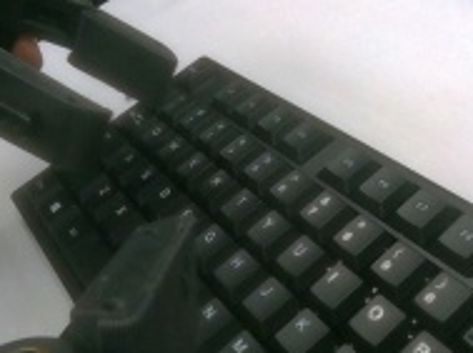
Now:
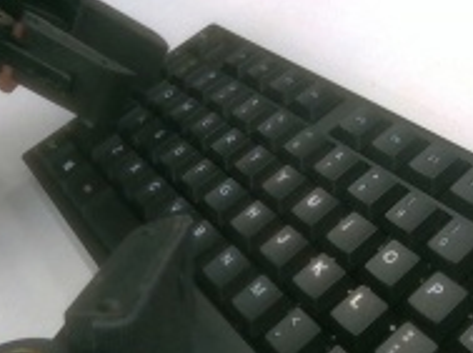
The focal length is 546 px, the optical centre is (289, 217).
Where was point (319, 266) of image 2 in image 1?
[302, 322]
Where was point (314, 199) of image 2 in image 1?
[299, 248]
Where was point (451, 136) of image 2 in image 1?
[441, 178]
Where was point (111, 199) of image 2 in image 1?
[96, 243]
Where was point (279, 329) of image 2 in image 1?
out of view
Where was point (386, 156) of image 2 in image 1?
[373, 202]
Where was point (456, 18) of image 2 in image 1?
[450, 49]
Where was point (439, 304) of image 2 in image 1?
out of view
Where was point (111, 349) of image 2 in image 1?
on the gripper
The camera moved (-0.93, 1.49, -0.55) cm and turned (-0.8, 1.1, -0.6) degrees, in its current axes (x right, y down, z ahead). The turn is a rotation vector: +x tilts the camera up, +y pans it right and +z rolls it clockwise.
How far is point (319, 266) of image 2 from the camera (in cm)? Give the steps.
In image 1: (302, 322)
Lens distortion: small
Corrected for the turn = (302, 322) rotated by (0.8, -1.1, 0.6) degrees = (290, 314)
Disparity in y = 314 - 266 = 48 px
Pixels from centre = 314 - 217 = 97 px
Depth = (focal length * move down - pixels from centre * move ahead) / disparity = (546 * 1.49 - 97 * (-0.55)) / 48 = (813.54 - (-53.35)) / 48 = 866.89 / 48 = 18.1 cm
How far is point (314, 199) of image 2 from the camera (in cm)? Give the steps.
In image 1: (299, 248)
Lens distortion: small
Corrected for the turn = (299, 248) rotated by (0.8, -1.1, 0.6) degrees = (288, 240)
Disparity in y = 240 - 199 = 41 px
Pixels from centre = 240 - 217 = 23 px
Depth = (focal length * move down - pixels from centre * move ahead) / disparity = (546 * 1.49 - 23 * (-0.55)) / 41 = (813.54 - (-12.65)) / 41 = 826.19 / 41 = 20.2 cm
